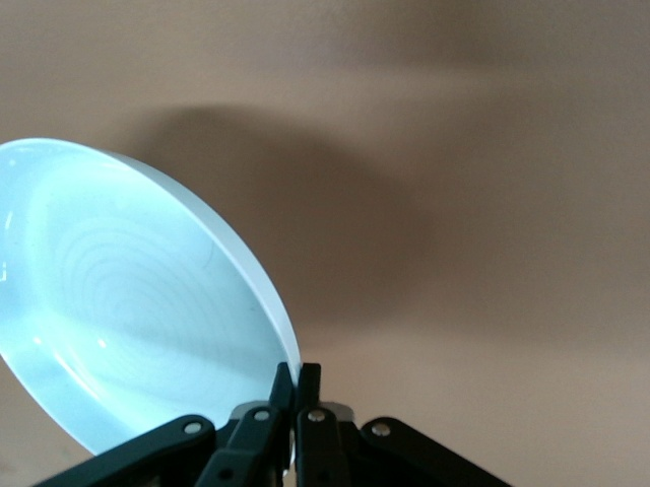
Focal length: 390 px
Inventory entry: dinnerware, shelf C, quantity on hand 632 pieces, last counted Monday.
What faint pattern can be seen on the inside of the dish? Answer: Concentric rings
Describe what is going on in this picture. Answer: A black two-fingered gripper is pinching the edge of a shiny, pale blue dish. Behind it is a plain tan surface with soft, dark shadows on it.
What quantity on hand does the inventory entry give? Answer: 632 pieces
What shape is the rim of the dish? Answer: The rim of the dish is round.
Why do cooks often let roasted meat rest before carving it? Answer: Resting helps the meat keep more of its juices when it is cut.
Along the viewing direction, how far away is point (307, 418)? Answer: 11.6cm
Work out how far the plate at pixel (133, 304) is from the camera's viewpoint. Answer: 18.6cm
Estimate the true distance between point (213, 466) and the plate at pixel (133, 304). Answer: 11.9cm
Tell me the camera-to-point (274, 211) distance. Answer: 24.8cm
